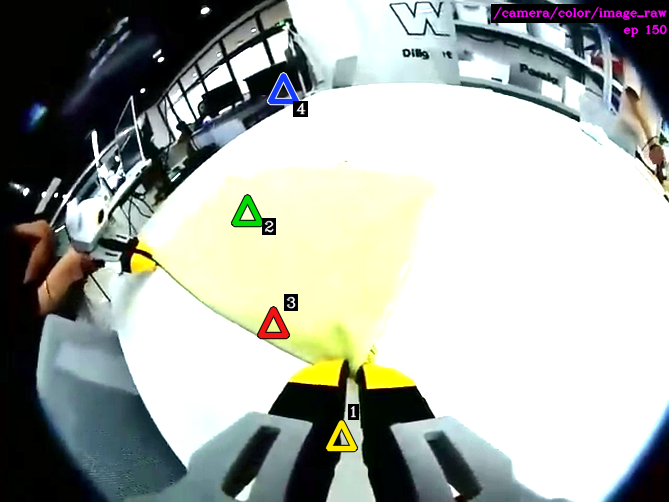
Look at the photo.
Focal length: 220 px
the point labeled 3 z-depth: 14.4cm
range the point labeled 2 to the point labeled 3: 15.8cm
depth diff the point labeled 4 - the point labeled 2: 159.3cm
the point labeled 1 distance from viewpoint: 9.5cm
